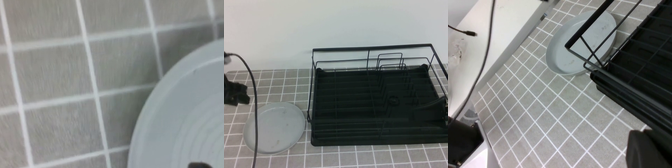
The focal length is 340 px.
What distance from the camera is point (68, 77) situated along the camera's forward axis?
0.238m

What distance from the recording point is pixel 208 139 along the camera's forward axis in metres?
0.259

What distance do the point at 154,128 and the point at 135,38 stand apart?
6.9 cm

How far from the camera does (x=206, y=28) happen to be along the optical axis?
26.8 centimetres

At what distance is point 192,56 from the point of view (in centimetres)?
26.3

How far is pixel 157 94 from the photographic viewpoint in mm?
253

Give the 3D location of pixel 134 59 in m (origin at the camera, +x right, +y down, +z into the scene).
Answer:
(0.017, -0.018, 0.251)

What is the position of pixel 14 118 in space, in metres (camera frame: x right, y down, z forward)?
(-0.065, 0.023, 0.227)

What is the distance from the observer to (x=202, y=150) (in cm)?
25.7

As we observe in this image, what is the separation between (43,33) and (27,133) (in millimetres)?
70

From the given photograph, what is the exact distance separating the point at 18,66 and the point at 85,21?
2.22 inches

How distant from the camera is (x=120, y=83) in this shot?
9.71 inches

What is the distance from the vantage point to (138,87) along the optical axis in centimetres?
25.0

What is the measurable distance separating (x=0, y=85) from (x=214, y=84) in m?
0.159

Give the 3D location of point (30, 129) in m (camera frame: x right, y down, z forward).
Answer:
(-0.055, 0.031, 0.229)

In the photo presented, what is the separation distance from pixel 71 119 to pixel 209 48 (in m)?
0.122

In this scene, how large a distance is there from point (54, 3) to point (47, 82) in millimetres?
56

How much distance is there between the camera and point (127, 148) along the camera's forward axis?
0.799 ft
